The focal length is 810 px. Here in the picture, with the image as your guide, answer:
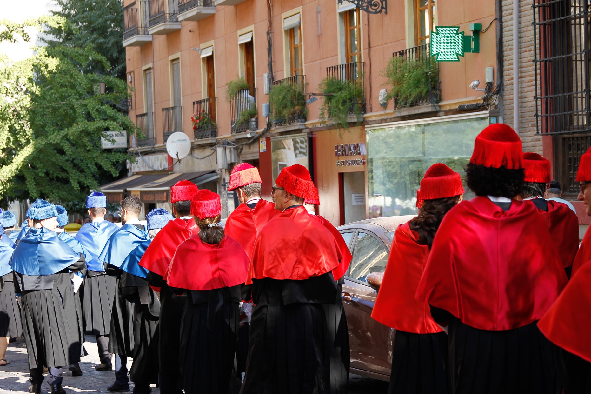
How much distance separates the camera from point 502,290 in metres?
3.88

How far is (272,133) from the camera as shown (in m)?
21.5

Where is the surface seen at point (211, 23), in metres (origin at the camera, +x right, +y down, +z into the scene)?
(-2.52, -5.22, 24.47)

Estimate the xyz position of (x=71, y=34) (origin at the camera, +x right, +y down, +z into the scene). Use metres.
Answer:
(-9.28, -6.76, 33.88)

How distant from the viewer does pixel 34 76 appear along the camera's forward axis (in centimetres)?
2053

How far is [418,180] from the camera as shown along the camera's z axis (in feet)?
54.5

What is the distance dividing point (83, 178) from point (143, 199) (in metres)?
4.35

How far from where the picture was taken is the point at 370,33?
691 inches

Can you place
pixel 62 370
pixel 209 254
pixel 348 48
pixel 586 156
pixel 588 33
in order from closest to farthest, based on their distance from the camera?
pixel 586 156, pixel 209 254, pixel 62 370, pixel 588 33, pixel 348 48

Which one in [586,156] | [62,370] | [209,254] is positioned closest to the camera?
[586,156]

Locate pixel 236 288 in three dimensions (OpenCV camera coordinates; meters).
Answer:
(-0.45, 0.70, 6.23)

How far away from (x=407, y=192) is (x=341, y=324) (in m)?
11.4

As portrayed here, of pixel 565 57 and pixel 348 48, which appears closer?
pixel 565 57

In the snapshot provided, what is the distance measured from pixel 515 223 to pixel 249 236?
147 inches

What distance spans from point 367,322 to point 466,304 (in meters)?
2.92

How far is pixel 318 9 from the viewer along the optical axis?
19.3 meters

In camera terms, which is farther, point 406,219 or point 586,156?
point 406,219

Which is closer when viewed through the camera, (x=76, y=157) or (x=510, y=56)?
(x=510, y=56)

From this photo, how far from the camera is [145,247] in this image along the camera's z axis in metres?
7.50

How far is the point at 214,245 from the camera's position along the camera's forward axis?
6163 mm

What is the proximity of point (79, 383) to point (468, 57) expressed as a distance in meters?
9.47

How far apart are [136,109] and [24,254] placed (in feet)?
74.8

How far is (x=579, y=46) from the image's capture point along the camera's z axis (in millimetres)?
12990
